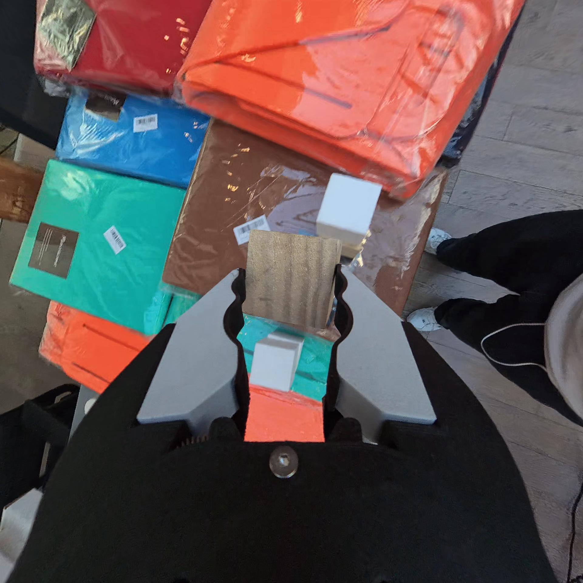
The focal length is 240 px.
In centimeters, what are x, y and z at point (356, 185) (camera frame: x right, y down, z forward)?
(6.2, -10.0, 23.2)

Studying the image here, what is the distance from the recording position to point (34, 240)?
482 mm

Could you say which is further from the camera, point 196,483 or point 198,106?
point 198,106

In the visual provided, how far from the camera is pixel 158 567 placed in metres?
0.04

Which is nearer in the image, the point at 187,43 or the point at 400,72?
the point at 400,72

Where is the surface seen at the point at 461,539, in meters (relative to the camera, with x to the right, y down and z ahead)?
(0.028, 0.041, 0.040)

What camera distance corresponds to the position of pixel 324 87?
0.27 meters

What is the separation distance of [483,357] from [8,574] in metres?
1.63

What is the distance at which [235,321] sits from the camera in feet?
0.33

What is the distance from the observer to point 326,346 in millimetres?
380

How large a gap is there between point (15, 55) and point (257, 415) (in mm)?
1024

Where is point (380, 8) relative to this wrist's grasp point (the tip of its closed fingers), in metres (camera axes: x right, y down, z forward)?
(0.094, -0.283, 0.104)

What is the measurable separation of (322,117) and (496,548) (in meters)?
0.33

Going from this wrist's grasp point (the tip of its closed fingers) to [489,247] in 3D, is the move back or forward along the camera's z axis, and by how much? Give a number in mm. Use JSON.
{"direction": "forward", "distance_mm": 508}

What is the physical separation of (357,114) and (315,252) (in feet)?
0.75

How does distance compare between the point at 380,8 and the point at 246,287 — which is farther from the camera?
the point at 380,8

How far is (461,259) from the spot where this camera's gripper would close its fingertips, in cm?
92.5

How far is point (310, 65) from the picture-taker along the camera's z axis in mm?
275

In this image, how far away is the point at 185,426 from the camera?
62mm

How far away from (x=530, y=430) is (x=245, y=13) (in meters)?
1.76

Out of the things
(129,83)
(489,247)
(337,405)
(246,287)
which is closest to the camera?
(337,405)

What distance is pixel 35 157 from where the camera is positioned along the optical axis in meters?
1.68

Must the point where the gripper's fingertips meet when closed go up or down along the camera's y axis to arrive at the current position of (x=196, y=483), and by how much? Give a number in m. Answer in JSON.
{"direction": "down", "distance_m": 0.051}

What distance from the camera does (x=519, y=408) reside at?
1158 mm

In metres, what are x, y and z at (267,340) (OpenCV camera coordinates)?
(-0.031, 0.064, 0.318)

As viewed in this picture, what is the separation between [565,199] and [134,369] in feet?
5.54

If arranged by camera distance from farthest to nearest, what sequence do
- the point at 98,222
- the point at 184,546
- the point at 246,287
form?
1. the point at 98,222
2. the point at 246,287
3. the point at 184,546
